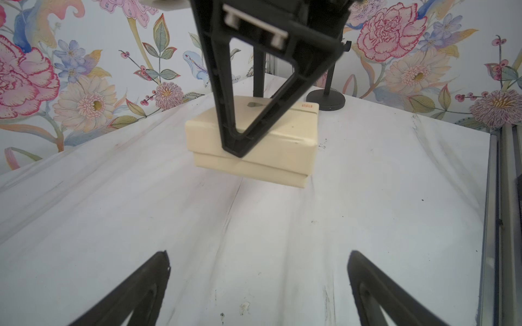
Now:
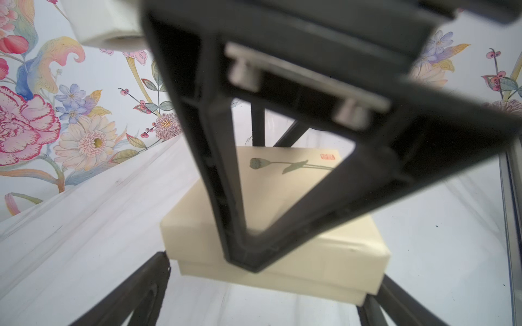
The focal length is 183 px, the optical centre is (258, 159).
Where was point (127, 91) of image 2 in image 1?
[128, 54]
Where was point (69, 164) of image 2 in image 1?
[68, 124]
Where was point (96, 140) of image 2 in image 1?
[96, 102]
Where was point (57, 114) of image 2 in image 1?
[56, 71]
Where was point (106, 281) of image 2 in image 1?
[107, 230]
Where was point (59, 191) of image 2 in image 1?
[59, 150]
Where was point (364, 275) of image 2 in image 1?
moved
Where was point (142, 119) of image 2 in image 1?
[142, 85]
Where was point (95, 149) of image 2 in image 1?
[94, 111]
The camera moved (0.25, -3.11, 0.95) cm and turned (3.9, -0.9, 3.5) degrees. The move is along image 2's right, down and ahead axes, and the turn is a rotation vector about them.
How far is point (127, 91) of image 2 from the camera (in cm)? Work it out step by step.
Same point in image 1: (128, 54)
Lens distortion: small, but non-square pixels can throw off triangulation
Depth ≈ 47.4 cm
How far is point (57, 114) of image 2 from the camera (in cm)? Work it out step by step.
Same point in image 1: (56, 71)
Lens distortion: small, but non-square pixels can throw off triangulation
Depth ≈ 39.6 cm
